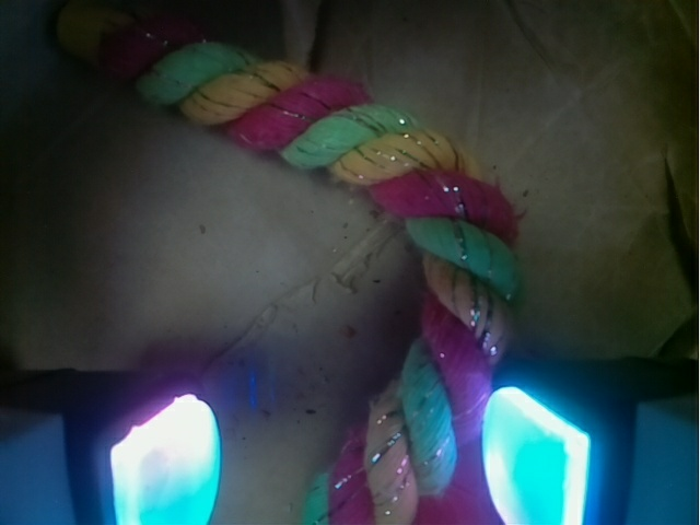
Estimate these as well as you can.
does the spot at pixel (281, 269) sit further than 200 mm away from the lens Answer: Nope.
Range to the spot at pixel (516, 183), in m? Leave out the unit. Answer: 0.097
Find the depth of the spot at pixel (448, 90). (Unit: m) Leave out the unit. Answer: 0.095
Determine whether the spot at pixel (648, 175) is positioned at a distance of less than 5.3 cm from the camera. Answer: Nope.
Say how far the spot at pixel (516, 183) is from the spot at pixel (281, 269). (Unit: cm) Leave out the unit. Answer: 6.8
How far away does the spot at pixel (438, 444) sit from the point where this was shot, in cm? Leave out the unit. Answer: 7.7
